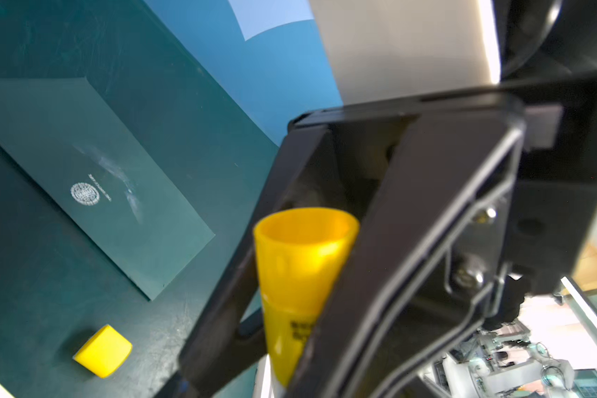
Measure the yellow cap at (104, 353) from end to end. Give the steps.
True size ≈ 2.8 cm
Opposite edges: (89, 339), (119, 366)
Size in pixels = sqrt((119 - 89)^2 + (366 - 339)^2) = 40 px
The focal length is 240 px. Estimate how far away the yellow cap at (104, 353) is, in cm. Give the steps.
Distance from the camera = focal length * true size / size in pixels = 240 * 2.8 / 40 = 16.8 cm
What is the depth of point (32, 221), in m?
0.18
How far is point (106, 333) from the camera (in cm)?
17.7
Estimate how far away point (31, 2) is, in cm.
24.8
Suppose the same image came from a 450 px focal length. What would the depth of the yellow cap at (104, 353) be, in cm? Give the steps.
Distance from the camera = focal length * true size / size in pixels = 450 * 2.8 / 40 = 31.5 cm
